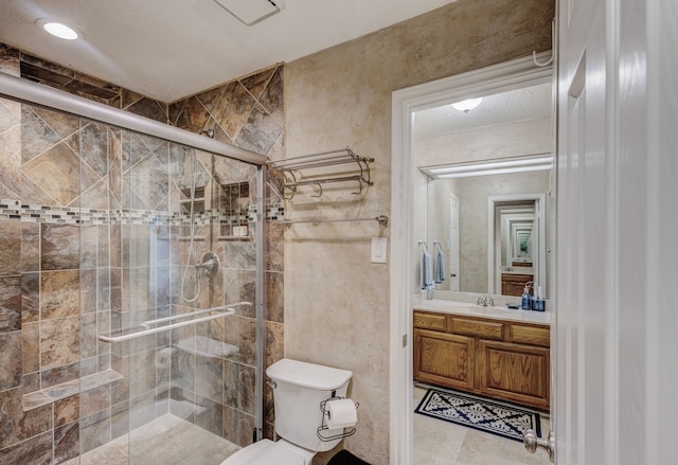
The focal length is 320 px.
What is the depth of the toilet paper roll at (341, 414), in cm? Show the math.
Endpoints: (325, 416), (357, 416)
Real size ~ 14.4 cm
Size in the image = 357 - 325 = 32 px
Depth = focal length * real size / size in the image = 320 * 14.4 / 32 = 144.0 cm
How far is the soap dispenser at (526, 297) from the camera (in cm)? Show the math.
Endpoints: (528, 281), (526, 310)
Real size ~ 25.7 cm
Size in the image = sqrt((528 - 526)**2 + (310 - 281)**2) = 29 px
Depth = focal length * real size / size in the image = 320 * 25.7 / 29 = 283.6 cm
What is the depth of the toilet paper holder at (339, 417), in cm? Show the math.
Endpoints: (336, 397), (336, 440)
Real size ~ 20.5 cm
Size in the image = 440 - 397 = 43 px
Depth = focal length * real size / size in the image = 320 * 20.5 / 43 = 152.6 cm
